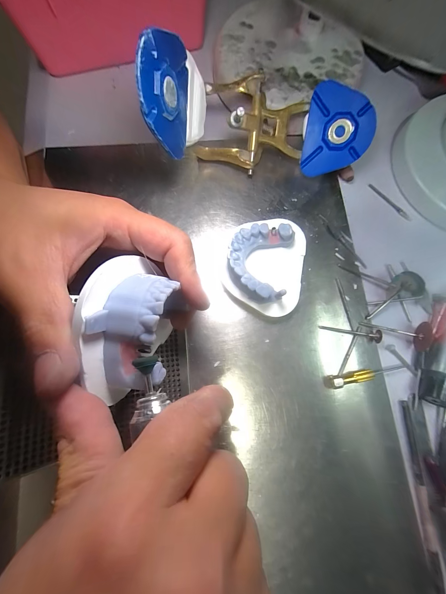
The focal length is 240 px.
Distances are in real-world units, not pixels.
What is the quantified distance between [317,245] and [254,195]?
0.237 feet

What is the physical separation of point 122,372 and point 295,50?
1.022 feet

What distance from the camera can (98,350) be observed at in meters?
0.112

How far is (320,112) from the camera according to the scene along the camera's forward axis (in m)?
0.193

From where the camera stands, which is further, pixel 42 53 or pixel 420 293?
pixel 42 53

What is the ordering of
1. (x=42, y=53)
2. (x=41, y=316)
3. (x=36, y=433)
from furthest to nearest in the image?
(x=42, y=53)
(x=36, y=433)
(x=41, y=316)

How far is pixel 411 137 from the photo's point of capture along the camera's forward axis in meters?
0.220

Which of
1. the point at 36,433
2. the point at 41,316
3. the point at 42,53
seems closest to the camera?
the point at 41,316

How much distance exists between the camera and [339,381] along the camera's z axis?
177 millimetres

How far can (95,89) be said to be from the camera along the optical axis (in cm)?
24.4

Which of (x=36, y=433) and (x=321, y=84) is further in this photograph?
(x=321, y=84)

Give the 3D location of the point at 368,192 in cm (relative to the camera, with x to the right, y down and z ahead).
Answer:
(13.6, -9.8, 22.4)

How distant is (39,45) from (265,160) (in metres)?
0.221

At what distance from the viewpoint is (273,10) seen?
0.228 meters

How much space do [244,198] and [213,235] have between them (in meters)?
0.046

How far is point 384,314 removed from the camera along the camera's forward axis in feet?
0.656

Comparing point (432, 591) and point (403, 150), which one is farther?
point (403, 150)

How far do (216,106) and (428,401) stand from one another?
0.320 meters

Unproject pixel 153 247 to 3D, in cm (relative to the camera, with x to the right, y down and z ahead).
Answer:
(-3.6, -2.6, 12.5)

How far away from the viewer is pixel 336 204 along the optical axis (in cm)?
21.9

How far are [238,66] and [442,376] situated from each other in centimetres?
30.6

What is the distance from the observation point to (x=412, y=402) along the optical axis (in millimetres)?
185

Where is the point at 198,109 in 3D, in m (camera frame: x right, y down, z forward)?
(-0.018, -0.139, 0.177)
